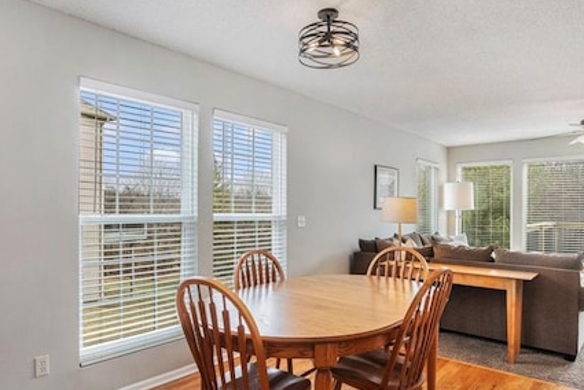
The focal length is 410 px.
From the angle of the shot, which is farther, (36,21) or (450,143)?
(450,143)

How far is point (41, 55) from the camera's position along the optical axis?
7.96 feet

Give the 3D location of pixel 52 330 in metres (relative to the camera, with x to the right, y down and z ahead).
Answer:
(-1.38, 0.79, 2.37)

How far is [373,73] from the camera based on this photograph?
351cm

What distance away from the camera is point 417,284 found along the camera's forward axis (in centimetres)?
258

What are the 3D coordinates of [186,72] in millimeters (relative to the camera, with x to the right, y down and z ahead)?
(-776, -899, 3144)

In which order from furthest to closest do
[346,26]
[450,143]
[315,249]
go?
[450,143] → [315,249] → [346,26]

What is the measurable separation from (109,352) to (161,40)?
2081 millimetres

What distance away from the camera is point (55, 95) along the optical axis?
2462 millimetres

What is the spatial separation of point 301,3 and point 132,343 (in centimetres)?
237

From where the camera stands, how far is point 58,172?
2448mm

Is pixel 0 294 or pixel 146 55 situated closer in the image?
pixel 0 294

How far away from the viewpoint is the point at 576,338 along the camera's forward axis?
315 centimetres

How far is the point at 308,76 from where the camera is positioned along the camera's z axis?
363 cm

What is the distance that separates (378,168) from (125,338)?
3604mm

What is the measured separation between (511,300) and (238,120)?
266 centimetres

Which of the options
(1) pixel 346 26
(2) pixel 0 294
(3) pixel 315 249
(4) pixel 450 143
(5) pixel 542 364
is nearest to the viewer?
(2) pixel 0 294

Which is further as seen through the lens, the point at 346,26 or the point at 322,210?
the point at 322,210

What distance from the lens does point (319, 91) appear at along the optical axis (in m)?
4.07

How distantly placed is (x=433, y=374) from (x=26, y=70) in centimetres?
289

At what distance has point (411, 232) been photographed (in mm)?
5831

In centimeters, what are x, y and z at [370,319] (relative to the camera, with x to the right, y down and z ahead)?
(36, 56, 182)

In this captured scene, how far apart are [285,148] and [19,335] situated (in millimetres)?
2524
